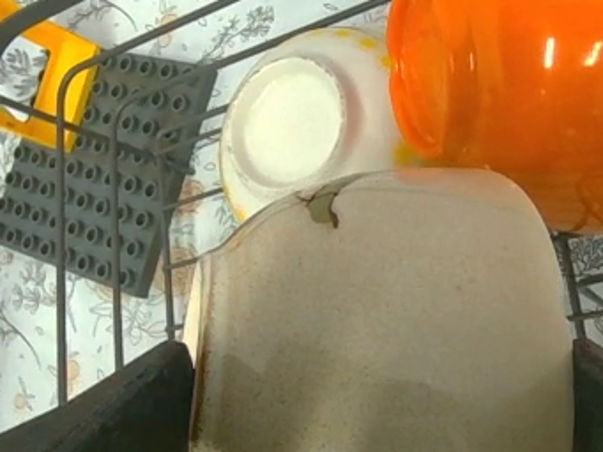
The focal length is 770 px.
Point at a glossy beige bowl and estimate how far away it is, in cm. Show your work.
Pixel: (381, 341)
Edge pixels: (196, 404), (571, 422)
Size in pixels = √((571 - 196)² + (422 - 404)²) = 375 px
Physical size ≈ 6.7 cm
Depth = focal length · physical size / size in pixels = 770 · 6.7 / 375 = 13.8 cm
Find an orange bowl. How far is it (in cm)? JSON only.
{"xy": [541, 15], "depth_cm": 19.3}
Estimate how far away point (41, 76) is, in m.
0.45
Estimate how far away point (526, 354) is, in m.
0.13
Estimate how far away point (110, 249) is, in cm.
40.6
